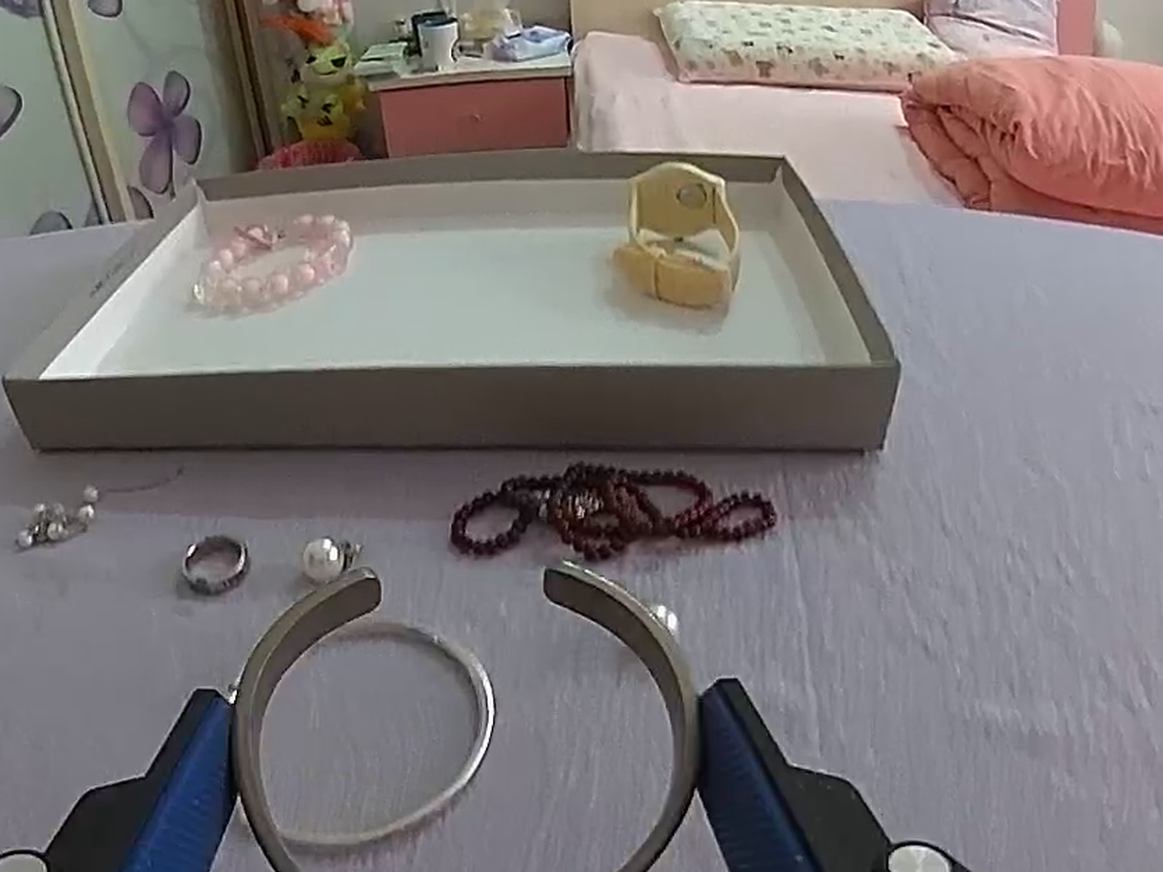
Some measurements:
The yellow watch is roughly 5.5 cm across.
